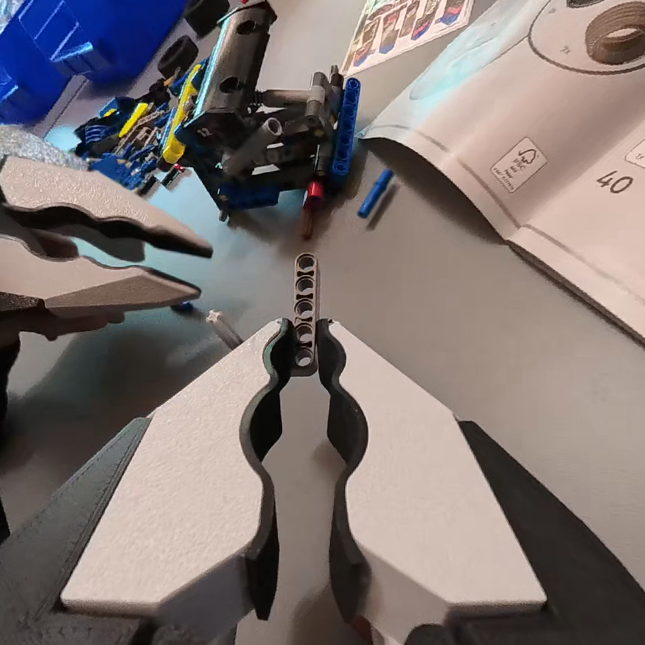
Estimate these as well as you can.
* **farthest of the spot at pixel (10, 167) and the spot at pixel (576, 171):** The spot at pixel (10, 167)
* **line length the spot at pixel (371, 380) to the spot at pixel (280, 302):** 131 mm
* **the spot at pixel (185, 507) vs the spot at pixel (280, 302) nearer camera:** The spot at pixel (185, 507)
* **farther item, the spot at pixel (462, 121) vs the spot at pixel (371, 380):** The spot at pixel (462, 121)
